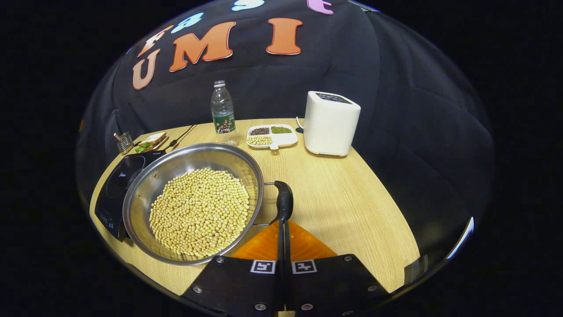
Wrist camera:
How far does the wooden table at 352,207 lie from the point of view of this shot? Give it in mm.
That's 227 millimetres.
Would you say pixel 350,220 is behind the white appliance at 330,123, depth-wise, from the camera's view? Return a boolean.
False
Looking at this photo, what's the depth of pixel 253,171? Give it in mm.
212 millimetres, roughly.
the depth at pixel 195,219? Give it in mm.
Close to 182 millimetres.
What's the camera's distance to pixel 323,201? Give it in mm.
Maybe 242 millimetres.
